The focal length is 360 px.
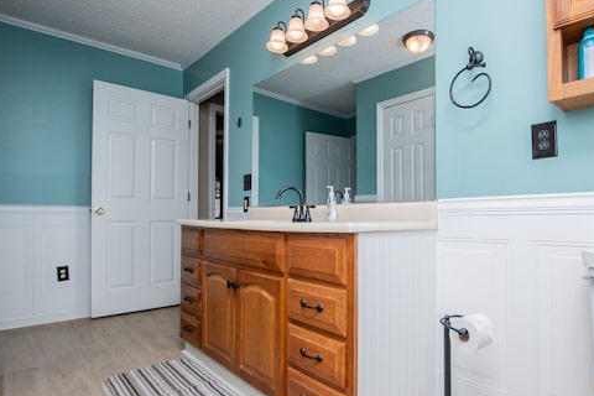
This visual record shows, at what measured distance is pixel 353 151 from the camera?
1.84 meters

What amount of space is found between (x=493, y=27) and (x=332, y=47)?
0.91 meters

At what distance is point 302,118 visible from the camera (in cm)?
219

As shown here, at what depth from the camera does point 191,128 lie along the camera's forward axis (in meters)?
3.67

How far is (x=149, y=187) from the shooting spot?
3.41 meters

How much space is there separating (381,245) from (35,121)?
3140mm

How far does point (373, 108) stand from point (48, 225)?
9.28 feet

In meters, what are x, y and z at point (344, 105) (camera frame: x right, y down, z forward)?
(0.26, -0.49, 1.91)

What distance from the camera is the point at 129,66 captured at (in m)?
3.55

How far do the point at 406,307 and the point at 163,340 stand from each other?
6.30 ft

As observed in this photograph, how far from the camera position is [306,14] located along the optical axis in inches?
87.2

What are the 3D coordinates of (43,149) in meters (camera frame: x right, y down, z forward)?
(-2.04, -0.39, 3.13)

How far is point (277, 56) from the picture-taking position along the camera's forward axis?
2.43 meters

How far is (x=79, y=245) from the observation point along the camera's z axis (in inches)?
127

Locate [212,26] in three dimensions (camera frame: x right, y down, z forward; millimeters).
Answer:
(-656, -1352, 2970)

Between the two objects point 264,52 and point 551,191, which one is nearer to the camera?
point 551,191

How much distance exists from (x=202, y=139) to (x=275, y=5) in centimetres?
177

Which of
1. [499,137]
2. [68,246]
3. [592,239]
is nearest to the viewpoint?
[592,239]

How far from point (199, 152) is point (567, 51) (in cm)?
335

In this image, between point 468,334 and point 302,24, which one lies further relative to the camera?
point 302,24

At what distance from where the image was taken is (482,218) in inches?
50.7

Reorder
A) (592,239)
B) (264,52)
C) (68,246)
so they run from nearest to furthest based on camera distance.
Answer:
1. (592,239)
2. (264,52)
3. (68,246)

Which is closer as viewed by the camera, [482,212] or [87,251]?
[482,212]
